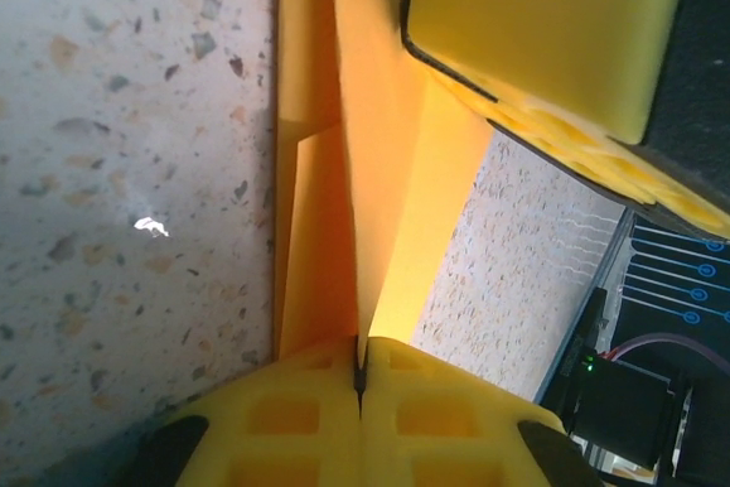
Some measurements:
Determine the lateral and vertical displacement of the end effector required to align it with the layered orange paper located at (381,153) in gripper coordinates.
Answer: right by 0.003 m, up by 0.037 m
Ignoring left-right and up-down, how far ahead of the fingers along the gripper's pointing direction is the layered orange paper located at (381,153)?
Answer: 0.015 m
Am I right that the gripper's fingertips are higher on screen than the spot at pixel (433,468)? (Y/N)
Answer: Y
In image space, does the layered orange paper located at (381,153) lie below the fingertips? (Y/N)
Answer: N
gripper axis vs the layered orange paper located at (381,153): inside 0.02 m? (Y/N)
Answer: N
